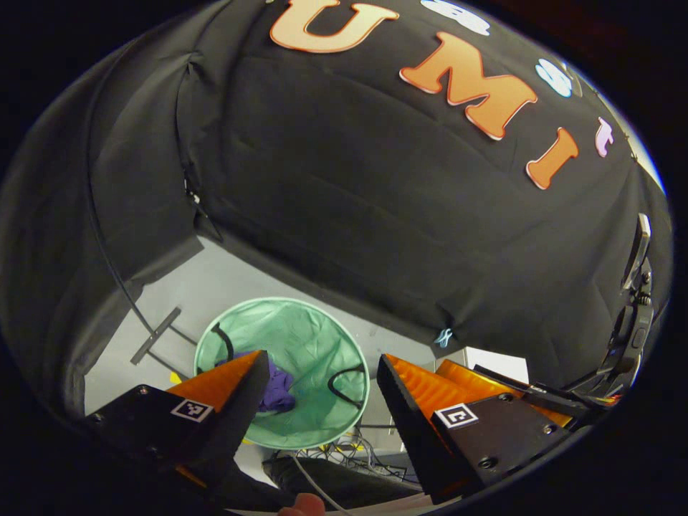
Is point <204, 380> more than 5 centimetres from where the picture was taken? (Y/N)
Y.
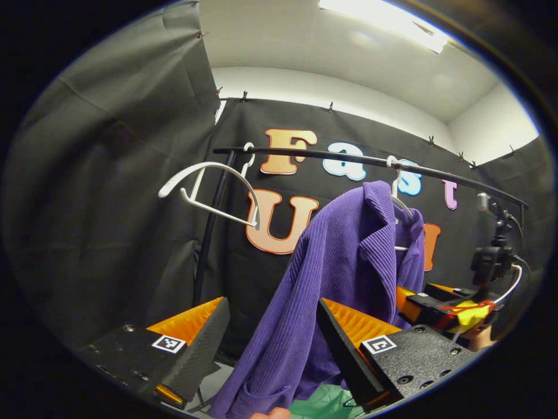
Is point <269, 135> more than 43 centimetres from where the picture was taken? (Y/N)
Y.
